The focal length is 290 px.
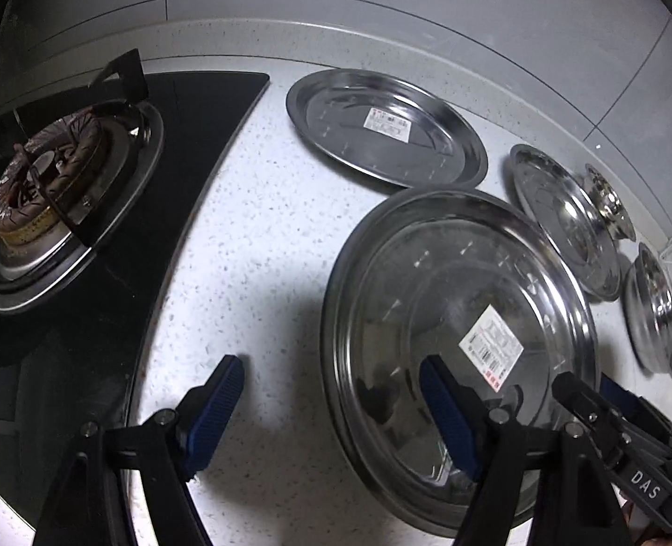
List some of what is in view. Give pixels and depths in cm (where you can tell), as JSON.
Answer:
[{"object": "unlabelled plate", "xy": [566, 219], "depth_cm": 23.9}, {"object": "burner", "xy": [52, 191]}, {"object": "tiled wall", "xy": [384, 9]}, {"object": "label", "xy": [492, 348], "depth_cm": 14.9}]

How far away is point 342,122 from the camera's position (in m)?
0.218

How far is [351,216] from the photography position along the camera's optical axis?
0.177 m

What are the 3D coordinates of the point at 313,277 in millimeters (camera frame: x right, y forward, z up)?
(-12, 154, -2)

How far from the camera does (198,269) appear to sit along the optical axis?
0.144 metres

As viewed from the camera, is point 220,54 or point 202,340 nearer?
point 202,340

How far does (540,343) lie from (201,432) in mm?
203

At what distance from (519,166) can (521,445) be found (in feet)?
0.917

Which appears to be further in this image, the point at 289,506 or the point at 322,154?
the point at 322,154

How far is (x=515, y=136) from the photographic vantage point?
0.281m

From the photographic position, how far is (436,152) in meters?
0.220

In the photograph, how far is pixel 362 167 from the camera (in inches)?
7.16

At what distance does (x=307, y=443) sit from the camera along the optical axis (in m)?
0.117

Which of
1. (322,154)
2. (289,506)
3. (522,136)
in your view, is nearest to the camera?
(289,506)

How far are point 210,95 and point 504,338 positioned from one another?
1.012 ft

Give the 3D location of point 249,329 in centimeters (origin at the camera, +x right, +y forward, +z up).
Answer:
(-4.3, 13.6, -2.8)

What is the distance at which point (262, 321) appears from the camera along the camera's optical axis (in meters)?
0.139
